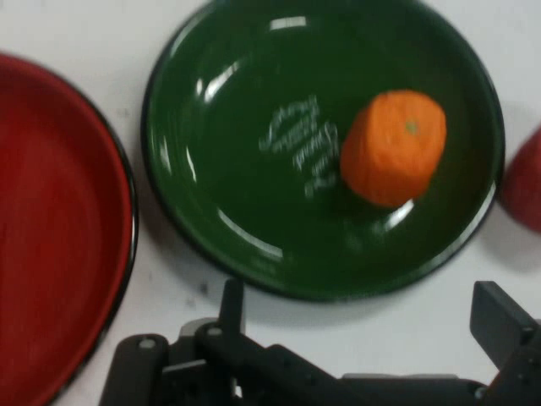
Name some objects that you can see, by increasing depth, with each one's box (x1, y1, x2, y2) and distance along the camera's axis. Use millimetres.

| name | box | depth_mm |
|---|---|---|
| orange toy carrot piece | [341, 91, 446, 207] | 285 |
| red plate | [0, 55, 137, 406] | 318 |
| green plate | [142, 0, 505, 300] | 345 |

